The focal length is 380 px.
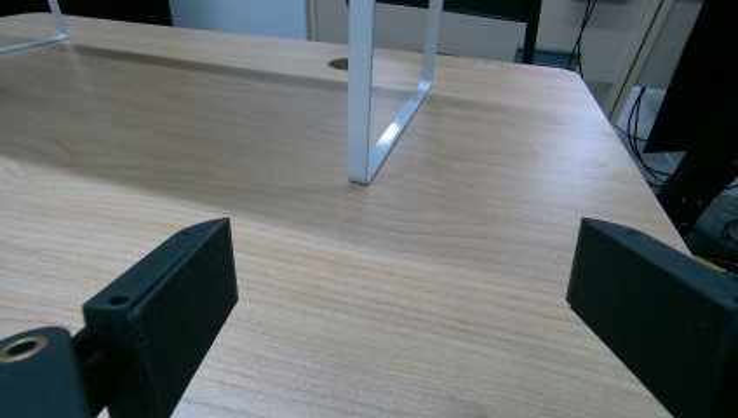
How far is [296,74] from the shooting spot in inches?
19.82

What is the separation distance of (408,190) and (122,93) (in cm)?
35.6

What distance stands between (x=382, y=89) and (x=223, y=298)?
0.40 meters

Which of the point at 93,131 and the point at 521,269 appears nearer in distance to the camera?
the point at 521,269

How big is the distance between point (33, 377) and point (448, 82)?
1.697 ft

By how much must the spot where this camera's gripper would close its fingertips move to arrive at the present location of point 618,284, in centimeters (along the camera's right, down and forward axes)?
(4.8, 0.9, -2.7)

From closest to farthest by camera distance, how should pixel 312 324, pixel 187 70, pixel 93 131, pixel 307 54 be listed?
pixel 312 324 < pixel 93 131 < pixel 187 70 < pixel 307 54

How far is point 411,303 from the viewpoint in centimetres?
20.1

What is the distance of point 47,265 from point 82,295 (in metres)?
0.04

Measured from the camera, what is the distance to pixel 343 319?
19.0cm

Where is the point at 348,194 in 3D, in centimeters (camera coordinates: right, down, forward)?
(-1.4, -1.2, 28.1)

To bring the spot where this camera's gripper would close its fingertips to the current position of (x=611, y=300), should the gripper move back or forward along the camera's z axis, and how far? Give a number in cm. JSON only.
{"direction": "back", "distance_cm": 2.5}

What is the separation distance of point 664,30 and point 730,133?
0.53 meters

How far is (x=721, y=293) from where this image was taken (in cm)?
6.7

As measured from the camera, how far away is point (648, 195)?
0.30 metres

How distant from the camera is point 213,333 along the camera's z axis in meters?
0.09

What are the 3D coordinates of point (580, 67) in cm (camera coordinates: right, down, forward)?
(84.9, -57.0, 149.4)

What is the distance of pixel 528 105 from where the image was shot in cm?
44.9

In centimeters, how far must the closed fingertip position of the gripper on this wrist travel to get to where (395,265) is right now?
11.4

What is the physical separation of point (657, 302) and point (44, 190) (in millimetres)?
349

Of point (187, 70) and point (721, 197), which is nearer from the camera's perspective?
point (187, 70)

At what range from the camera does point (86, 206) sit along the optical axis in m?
0.26

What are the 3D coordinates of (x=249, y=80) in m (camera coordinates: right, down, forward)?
(-0.148, -0.163, 0.475)

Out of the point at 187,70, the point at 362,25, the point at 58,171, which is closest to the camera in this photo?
the point at 362,25

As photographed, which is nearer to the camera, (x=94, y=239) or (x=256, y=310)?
(x=256, y=310)

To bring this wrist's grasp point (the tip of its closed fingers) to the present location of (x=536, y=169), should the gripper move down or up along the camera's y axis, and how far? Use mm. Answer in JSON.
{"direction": "up", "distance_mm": 43}

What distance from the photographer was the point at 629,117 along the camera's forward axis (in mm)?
1790
